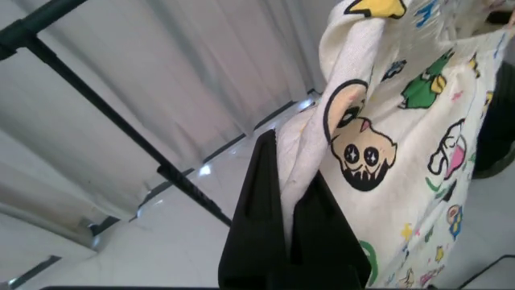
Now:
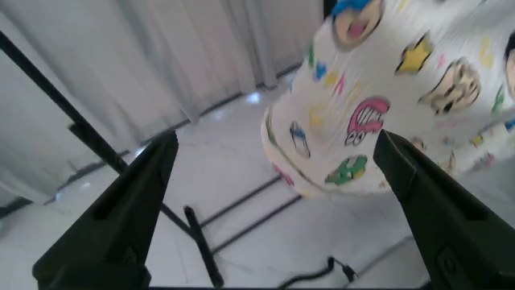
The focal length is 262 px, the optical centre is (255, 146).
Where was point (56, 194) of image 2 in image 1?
[137, 212]
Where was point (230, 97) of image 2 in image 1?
[282, 107]
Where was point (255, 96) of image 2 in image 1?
[307, 102]
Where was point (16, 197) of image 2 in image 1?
[107, 216]
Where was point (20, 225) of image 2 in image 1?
[112, 240]
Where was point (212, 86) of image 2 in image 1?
[264, 99]
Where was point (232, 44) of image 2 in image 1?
[280, 56]
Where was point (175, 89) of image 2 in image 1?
[230, 107]
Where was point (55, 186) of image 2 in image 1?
[136, 205]
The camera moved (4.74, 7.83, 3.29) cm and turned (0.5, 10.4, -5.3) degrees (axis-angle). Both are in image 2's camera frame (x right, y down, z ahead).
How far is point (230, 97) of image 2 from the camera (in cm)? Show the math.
Match in image 1: (282, 107)
Lens distortion: small
With the camera's turn undone = (282, 107) rotated by (-0.5, -10.4, 5.3) degrees = (238, 110)
Shift in y = 110 - 97 = 13 px
Pixels from centre = 110 - 146 = -36 px
Depth = (focal length · move down - pixels from centre · move ahead) / shift = (262 · 7.83 - (-36) · 3.29) / 13 = (2051.46 - (-118.44)) / 13 = 2169.9 / 13 = 166.9 cm
